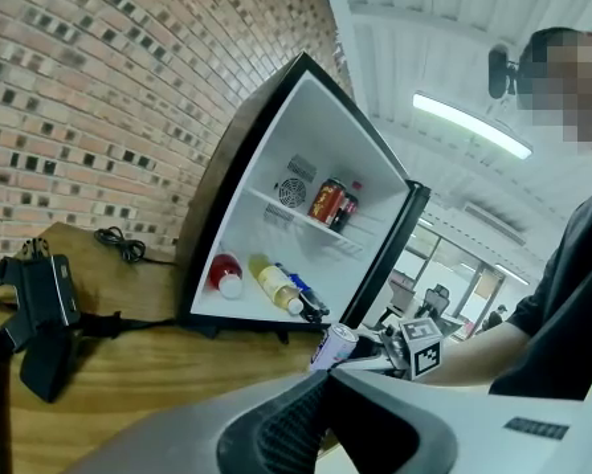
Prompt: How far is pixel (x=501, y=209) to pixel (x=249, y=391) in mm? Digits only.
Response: 3795

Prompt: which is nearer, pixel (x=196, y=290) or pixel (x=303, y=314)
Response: pixel (x=196, y=290)

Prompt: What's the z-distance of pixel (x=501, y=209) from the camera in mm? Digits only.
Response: 2162

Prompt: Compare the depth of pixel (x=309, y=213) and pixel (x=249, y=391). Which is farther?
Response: pixel (x=309, y=213)

